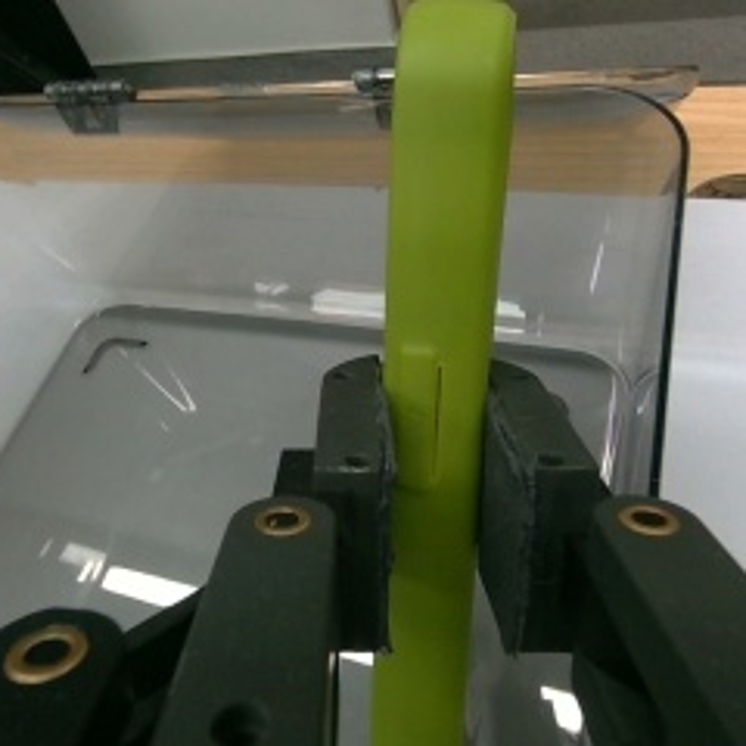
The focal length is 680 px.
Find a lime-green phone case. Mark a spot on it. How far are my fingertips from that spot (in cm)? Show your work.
Where the fingertips would meet: at (419, 411), depth ≈ 11.2 cm
Lime-green phone case: at (439, 312), depth ≈ 8.5 cm
Forward = object depth - fingertip depth = 8.5 - 11.2 = -2.7 cm
Right of the fingertips ≈ 0.0 cm
Down from the fingertips ≈ -1.4 cm
Total distance = √(forward² + right² + down²) = √((-2.7)² + 0.0² + (-1.4)²) = 3.0 cm
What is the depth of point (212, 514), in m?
0.22
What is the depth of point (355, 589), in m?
0.08
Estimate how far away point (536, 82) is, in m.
0.16
